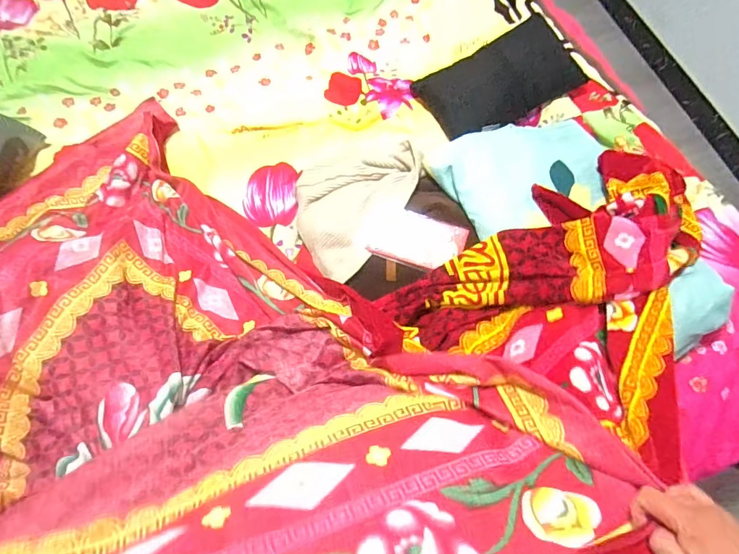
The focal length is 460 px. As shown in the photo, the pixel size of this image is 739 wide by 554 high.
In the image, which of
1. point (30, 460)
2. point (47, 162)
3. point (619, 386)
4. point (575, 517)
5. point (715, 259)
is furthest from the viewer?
point (47, 162)

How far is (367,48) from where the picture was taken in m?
1.134

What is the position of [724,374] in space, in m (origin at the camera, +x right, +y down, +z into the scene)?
(0.603, 0.166, 0.777)

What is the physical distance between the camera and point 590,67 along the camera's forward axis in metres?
1.101

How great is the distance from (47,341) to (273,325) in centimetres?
34.9

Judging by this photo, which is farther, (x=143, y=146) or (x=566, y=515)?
(x=143, y=146)

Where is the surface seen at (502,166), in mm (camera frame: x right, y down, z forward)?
(255, -212, 876)

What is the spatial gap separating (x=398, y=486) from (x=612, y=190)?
0.648m

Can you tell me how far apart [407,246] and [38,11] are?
3.777 feet

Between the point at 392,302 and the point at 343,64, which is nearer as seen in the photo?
the point at 392,302

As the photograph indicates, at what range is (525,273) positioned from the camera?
0.740 meters

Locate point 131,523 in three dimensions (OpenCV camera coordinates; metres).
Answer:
(-0.265, 0.273, 0.508)

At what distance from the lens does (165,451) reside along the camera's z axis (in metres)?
0.588

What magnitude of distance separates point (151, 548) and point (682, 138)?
7.086ft

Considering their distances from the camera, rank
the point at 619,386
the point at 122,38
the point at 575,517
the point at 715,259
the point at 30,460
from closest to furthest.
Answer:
the point at 575,517 → the point at 619,386 → the point at 30,460 → the point at 715,259 → the point at 122,38

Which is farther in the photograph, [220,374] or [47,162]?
[47,162]

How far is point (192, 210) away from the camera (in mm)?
898

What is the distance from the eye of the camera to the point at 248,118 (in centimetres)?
106.0

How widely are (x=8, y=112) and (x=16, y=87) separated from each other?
0.065 meters

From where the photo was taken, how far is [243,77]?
1.108 metres

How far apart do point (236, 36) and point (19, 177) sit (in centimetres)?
59.0

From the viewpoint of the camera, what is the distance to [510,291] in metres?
0.724

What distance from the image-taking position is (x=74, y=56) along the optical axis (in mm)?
1078
